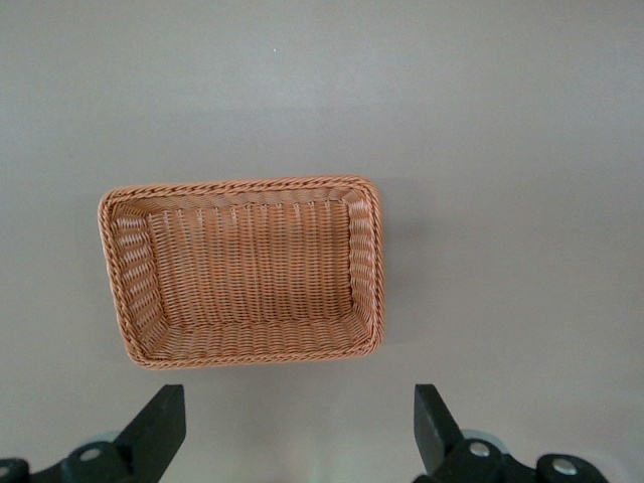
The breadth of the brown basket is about 242 millimetres.
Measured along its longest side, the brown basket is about 343 millimetres.
